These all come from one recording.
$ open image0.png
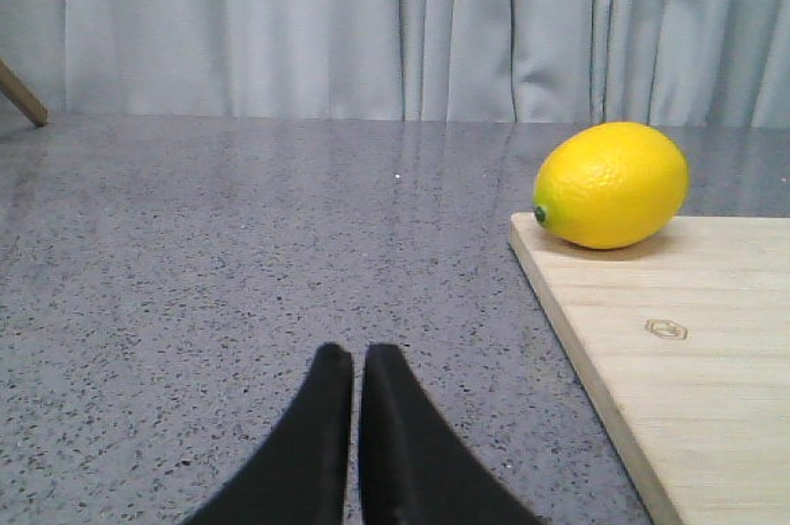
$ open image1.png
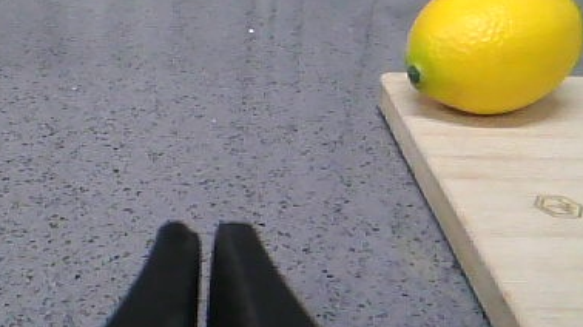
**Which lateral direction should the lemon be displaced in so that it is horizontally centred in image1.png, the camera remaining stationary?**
left

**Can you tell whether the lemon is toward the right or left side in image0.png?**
right

